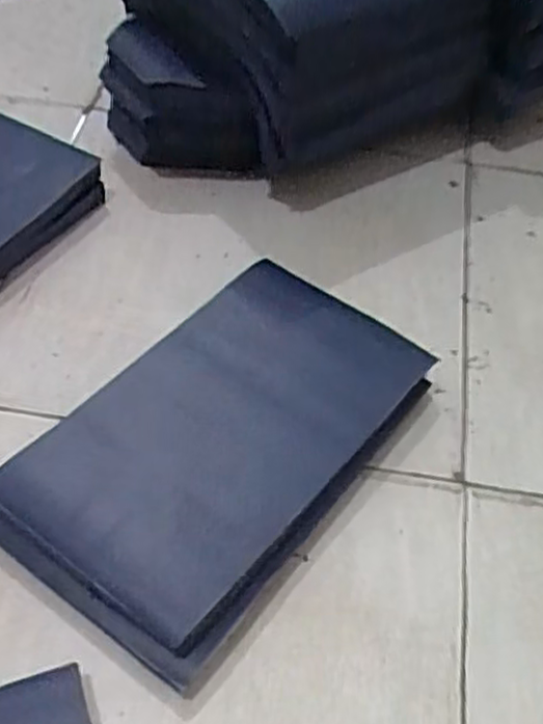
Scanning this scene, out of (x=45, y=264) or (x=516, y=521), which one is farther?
(x=45, y=264)

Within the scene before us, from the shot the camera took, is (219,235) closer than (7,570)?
No

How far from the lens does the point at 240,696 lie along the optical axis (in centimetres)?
44.0

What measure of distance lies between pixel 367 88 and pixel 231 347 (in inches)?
11.03

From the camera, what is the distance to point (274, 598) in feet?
1.568

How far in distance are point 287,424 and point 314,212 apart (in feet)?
0.908

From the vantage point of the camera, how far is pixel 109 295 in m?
0.648

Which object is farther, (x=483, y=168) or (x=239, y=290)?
(x=483, y=168)

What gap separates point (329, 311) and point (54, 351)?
0.726ft

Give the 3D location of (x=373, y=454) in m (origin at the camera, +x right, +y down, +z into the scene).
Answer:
(0.073, 0.067, 0.535)

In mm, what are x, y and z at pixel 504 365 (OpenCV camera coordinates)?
(194, 4, 630)

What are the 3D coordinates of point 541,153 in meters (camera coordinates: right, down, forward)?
(0.286, -0.217, 0.827)

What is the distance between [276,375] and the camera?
559mm

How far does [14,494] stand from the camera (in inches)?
18.99

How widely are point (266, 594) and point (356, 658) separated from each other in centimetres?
7.1

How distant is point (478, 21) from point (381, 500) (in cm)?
45.1

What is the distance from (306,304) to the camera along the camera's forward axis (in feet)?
1.991

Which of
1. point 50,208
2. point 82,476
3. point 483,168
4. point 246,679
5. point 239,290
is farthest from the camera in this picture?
point 483,168

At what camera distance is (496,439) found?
575mm

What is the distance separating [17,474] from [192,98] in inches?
14.85

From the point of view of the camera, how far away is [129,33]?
0.708 meters

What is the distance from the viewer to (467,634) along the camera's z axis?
476 millimetres

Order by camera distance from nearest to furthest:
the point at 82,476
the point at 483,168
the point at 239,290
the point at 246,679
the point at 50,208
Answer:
the point at 246,679 → the point at 82,476 → the point at 239,290 → the point at 50,208 → the point at 483,168
